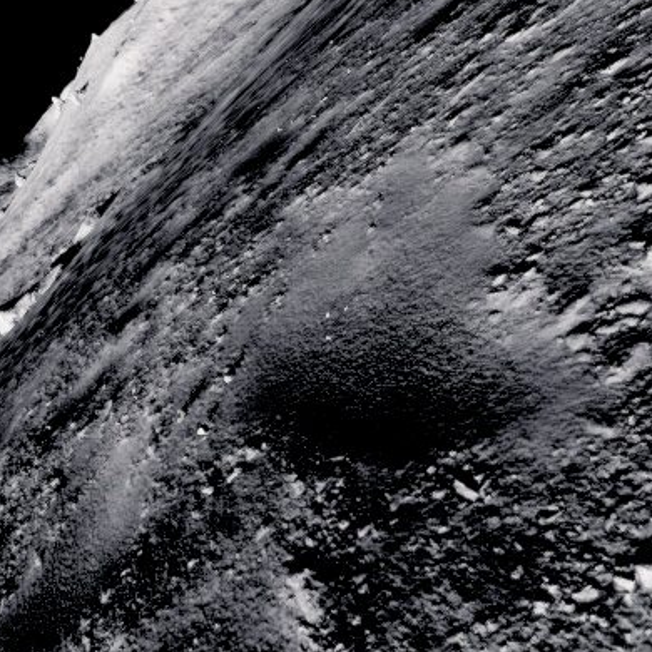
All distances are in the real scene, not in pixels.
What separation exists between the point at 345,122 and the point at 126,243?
23.5 feet

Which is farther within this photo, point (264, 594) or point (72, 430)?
point (72, 430)

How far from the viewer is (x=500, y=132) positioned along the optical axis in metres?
1.85

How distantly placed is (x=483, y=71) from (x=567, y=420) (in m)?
1.90

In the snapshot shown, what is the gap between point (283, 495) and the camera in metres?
1.58

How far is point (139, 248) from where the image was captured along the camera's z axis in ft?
24.9

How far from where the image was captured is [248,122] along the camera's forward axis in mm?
7765

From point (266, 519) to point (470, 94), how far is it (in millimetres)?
1895

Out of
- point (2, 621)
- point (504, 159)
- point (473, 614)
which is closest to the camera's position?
point (473, 614)

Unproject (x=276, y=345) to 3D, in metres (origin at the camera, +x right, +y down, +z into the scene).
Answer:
(-0.19, 0.06, 2.22)

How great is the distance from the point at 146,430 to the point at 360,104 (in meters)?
2.46

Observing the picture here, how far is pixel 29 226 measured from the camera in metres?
62.0

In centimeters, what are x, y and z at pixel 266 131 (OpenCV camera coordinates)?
(-66, -222, 587)

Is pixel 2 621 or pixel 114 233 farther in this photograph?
pixel 114 233

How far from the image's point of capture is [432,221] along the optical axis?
185cm

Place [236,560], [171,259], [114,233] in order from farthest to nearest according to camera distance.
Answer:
1. [114,233]
2. [171,259]
3. [236,560]

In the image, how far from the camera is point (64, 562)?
2519 millimetres

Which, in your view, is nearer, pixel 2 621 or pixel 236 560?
pixel 236 560

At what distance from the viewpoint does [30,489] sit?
3712 mm

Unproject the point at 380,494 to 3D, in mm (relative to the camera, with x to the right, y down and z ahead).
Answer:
(131, 379, 1293)

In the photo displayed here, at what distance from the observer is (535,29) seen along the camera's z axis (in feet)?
7.07

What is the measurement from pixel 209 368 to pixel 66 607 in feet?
3.35

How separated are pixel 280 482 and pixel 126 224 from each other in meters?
13.3
